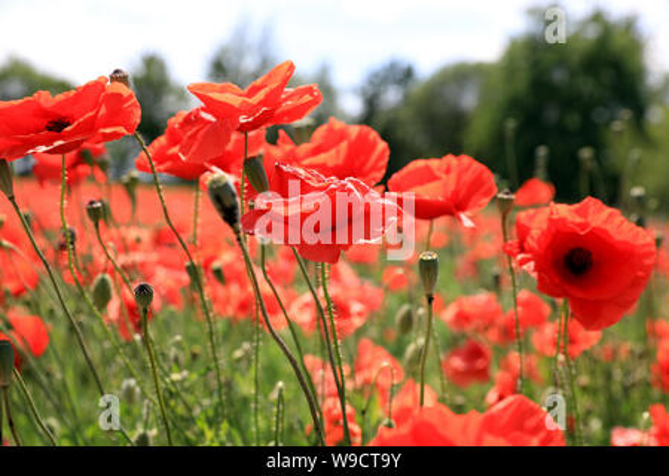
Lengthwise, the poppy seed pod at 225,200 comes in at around 1.0 in.
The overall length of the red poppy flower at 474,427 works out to 2.8 in.
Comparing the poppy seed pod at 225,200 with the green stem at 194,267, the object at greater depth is the green stem.
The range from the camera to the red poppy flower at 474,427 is 14.0 in.
